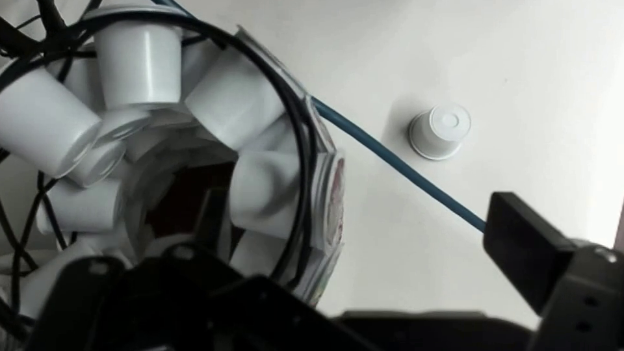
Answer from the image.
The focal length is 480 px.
depth of the white paper cup seen at column 138, row 46
Answer:
approximately 21.6 centimeters
how wide the white paper cup seen at column 138, row 46 is?
Answer:
approximately 3.7 centimeters
